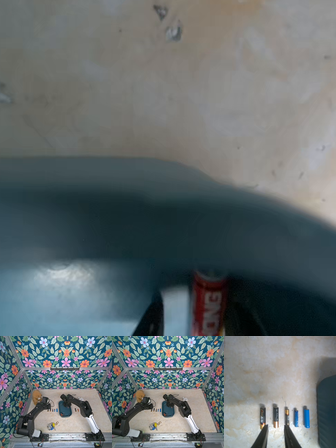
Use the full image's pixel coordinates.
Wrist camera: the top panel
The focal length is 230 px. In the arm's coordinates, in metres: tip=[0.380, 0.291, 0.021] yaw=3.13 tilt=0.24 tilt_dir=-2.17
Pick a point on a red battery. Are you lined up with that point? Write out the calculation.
Red battery: at (206, 328)
Going straight down, the gripper lands at: (194, 319)
Gap right in the picture ≈ 0.003 m
Gap up in the picture ≈ 0.003 m
Picture right, in the arm's axes = (cos(yaw), sin(yaw)) = (cos(3.13), sin(3.13)) = (-1.000, 0.012)
Picture up, in the arm's axes = (-sin(yaw), cos(yaw)) = (-0.012, -1.000)
Move = gap right * picture right + gap up * picture up = 0.003 * (-1.000, 0.012) + 0.003 * (-0.012, -1.000) = (-0.003, -0.003) m
Goal = tip + move = (0.380, 0.291) + (-0.003, -0.003) = (0.377, 0.288) m
Length of the move = sqrt((-0.003)^2 + (-0.003)^2) = 0.004 m
Lined up (within 0.02 m)? 0.004 < 0.02, so yes
